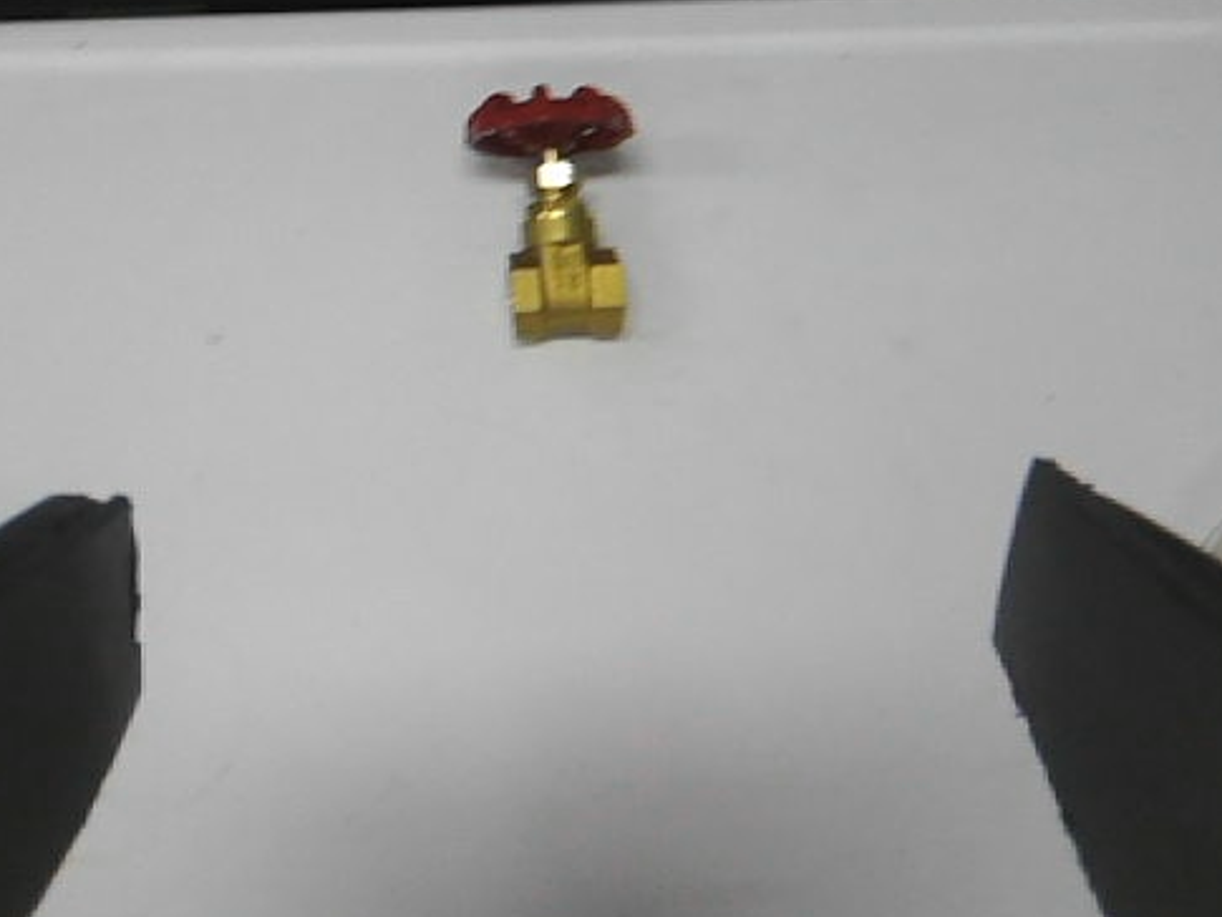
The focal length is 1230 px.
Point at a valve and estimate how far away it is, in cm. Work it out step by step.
Location: (568, 283)
Edge pixels: (550, 91), (550, 338)
Span in pixels = 338 − 91 = 247 px
Physical span ≈ 7.4 cm
Distance from the camera = focal length × physical span / span in pixels = 1230 × 7.4 / 247 = 36.9 cm
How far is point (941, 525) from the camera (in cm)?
36.5
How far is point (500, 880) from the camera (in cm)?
32.1
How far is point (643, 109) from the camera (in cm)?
41.4
